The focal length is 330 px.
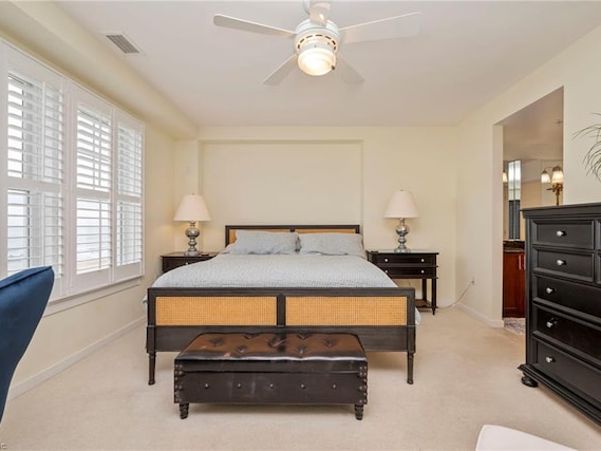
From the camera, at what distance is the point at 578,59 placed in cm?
251

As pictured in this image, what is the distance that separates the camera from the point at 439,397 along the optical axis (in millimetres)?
2175

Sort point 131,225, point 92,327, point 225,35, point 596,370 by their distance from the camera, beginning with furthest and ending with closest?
point 131,225, point 92,327, point 225,35, point 596,370

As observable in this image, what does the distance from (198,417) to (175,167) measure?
12.1 ft

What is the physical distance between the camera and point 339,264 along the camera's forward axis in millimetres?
2911

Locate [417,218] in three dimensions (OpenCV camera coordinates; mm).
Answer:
(1703, -107, 4741)

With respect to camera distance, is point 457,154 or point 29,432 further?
point 457,154

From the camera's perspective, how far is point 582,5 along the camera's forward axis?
2096 mm

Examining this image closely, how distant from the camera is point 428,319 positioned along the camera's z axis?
402 cm

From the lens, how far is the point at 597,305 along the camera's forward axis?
1.78m

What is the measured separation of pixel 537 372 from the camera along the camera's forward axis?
2.21 meters

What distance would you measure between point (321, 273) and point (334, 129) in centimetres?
279

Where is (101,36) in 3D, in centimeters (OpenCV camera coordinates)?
(-149, -142, 251)

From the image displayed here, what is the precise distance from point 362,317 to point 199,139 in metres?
3.64

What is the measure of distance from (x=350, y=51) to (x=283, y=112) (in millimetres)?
1612

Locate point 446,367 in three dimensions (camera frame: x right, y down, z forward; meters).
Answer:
(1.18, 1.14, 2.65)

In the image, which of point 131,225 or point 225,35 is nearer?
point 225,35

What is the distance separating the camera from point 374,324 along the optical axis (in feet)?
7.82

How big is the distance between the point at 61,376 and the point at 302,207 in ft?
11.0

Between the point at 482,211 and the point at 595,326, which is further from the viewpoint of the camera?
the point at 482,211

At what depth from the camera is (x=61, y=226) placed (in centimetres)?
262

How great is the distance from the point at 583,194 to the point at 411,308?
1565 millimetres

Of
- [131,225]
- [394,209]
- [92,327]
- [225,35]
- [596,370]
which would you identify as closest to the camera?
[596,370]
